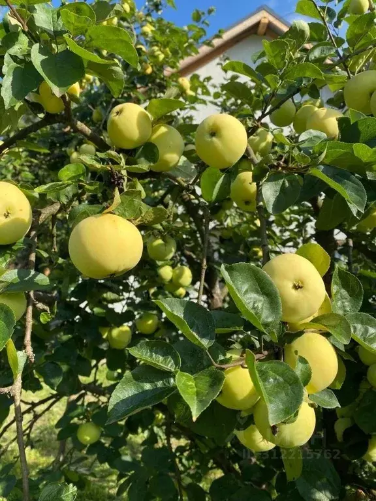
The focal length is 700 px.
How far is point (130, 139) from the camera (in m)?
0.891
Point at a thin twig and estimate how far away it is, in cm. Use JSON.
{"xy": [203, 253], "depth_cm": 89.0}
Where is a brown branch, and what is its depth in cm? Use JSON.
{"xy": [20, 436], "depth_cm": 73.0}
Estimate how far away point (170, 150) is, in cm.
92.5
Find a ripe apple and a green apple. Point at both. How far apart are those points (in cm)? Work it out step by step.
Ripe apple: pixel (105, 246), depth ~ 77.0 cm
Green apple: pixel (220, 140), depth ~ 86.7 cm
Gap in the image plane ~ 18.7 cm
Depth gap = 86.7 - 77.0 = 9.7 cm
Distance = sqrt(gap in the image plane**2 + depth gap**2) = sqrt(18.7**2 + 9.7**2) = 21.1 cm
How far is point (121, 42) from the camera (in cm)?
81.2
